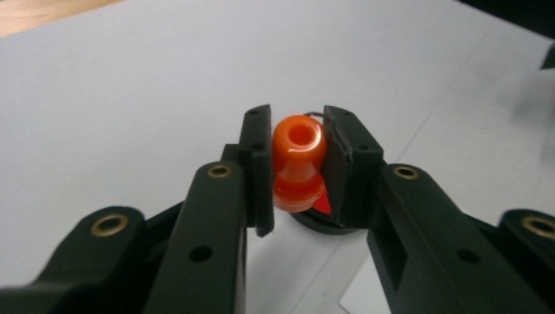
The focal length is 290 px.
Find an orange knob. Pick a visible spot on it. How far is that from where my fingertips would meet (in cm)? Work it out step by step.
Where the fingertips would meet: at (290, 144), depth ≈ 10.8 cm
Orange knob: at (299, 147), depth ≈ 10.0 cm
Ahead = object depth − fingertip depth = 10.0 − 10.8 = -0.8 cm
Right of the fingertips ≈ 0.3 cm
Down from the fingertips ≈ 0.1 cm
Distance = √(ahead² + right² + down²) = √((-0.8)² + 0.3² + 0.1²) = 0.9 cm
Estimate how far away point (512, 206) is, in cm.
19.9
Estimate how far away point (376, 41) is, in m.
0.307
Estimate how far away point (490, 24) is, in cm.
37.1
